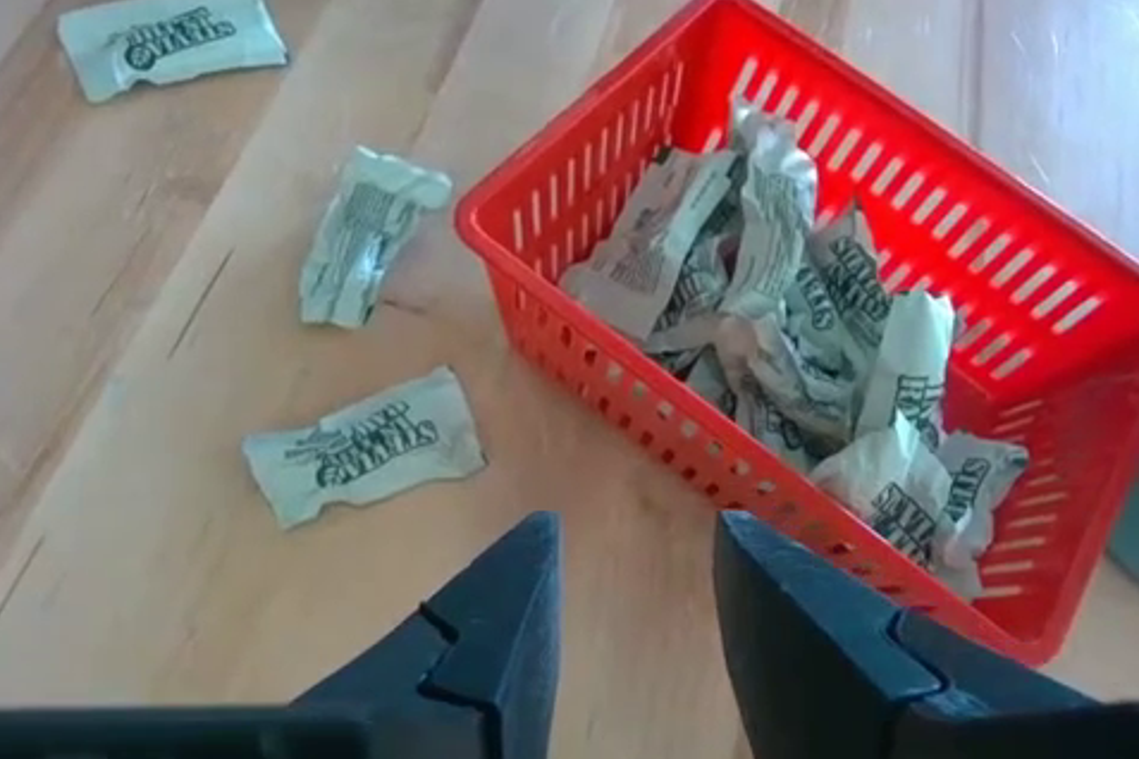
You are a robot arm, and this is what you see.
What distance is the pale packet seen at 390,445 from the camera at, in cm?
Approx. 19.3 centimetres
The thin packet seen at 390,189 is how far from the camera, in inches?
Approx. 8.6 inches
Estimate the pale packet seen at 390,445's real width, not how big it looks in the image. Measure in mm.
Approx. 24 millimetres
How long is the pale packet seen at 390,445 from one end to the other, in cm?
Approx. 5.4 centimetres
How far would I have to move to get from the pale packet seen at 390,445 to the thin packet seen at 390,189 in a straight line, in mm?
Approx. 75 millimetres
